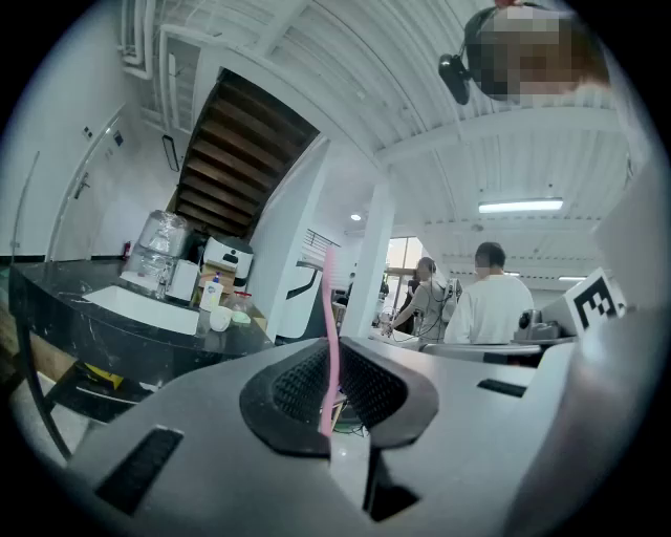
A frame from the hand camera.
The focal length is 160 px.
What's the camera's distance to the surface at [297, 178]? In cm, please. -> I'd say 182.0cm.
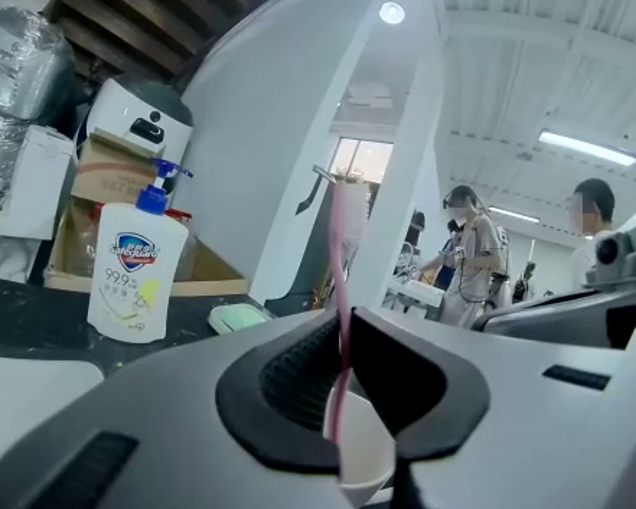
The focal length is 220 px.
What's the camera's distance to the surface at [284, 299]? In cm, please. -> I'd say 128.9cm.
